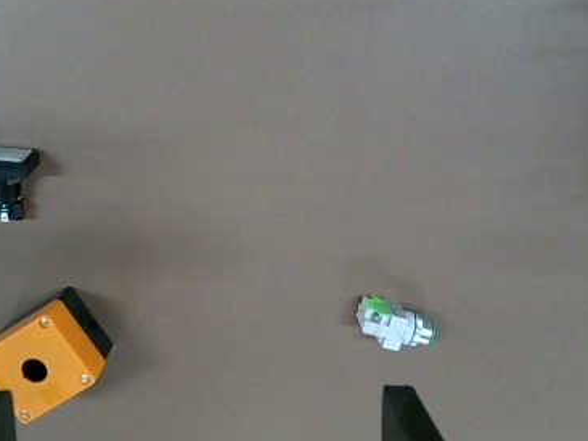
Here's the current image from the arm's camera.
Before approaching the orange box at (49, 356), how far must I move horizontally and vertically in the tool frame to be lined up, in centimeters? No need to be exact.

15 centimeters left / 12 centimeters down

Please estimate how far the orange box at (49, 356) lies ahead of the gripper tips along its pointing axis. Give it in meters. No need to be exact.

Approximately 0.33 meters

